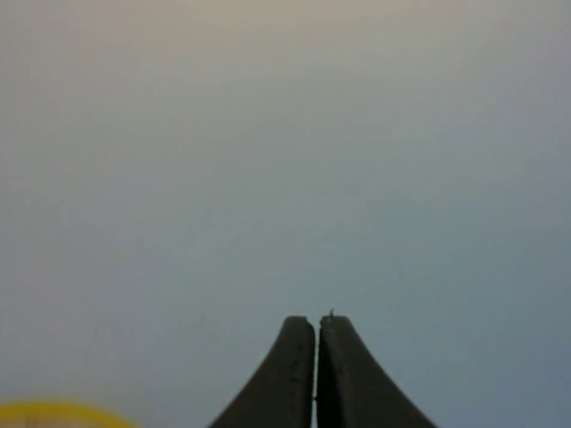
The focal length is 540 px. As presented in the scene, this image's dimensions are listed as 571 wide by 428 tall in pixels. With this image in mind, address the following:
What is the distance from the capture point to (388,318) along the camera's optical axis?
2.134 feet

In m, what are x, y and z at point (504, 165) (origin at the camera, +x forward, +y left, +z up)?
(0.647, -0.267, 0.059)

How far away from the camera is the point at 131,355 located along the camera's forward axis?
628 millimetres

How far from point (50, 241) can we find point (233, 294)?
0.207 metres

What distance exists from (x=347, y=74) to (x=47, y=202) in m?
0.360

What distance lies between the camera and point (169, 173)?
0.605 meters

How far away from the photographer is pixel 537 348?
2.226ft

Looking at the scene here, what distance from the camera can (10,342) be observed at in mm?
608

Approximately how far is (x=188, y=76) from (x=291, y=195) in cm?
17.4

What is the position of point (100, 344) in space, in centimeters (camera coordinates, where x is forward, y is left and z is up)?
(62.2, 21.0, -14.9)

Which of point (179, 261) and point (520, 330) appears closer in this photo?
point (179, 261)

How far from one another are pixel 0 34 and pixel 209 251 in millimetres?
313

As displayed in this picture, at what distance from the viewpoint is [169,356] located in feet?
2.075

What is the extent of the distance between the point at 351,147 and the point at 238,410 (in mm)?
565

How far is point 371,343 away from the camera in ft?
2.143

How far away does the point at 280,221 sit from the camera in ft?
2.048

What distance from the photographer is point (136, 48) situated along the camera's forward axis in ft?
1.941

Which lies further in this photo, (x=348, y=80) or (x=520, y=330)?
(x=520, y=330)

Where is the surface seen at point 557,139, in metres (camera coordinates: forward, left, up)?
(0.652, -0.334, 0.092)

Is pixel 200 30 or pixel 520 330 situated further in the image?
pixel 520 330

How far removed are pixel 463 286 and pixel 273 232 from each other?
246 mm
